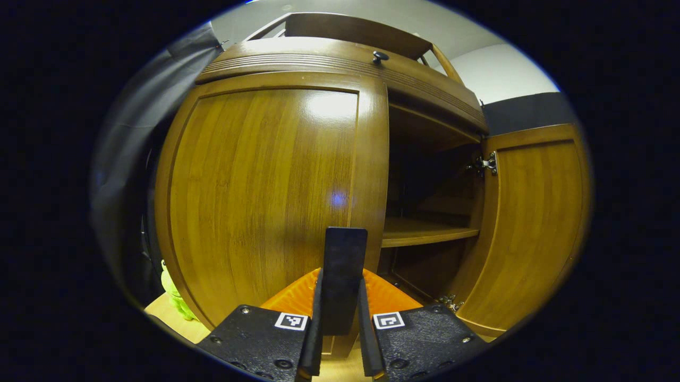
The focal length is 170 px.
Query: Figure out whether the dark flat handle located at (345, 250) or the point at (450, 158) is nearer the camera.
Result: dark flat handle located at (345, 250)
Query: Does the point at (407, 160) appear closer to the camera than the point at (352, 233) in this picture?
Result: no
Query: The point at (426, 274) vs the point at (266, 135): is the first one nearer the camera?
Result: no
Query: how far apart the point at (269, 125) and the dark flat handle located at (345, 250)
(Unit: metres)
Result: 0.144
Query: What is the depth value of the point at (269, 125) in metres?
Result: 0.141
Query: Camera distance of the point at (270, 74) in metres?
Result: 0.132
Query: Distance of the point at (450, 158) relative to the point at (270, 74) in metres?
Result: 0.425
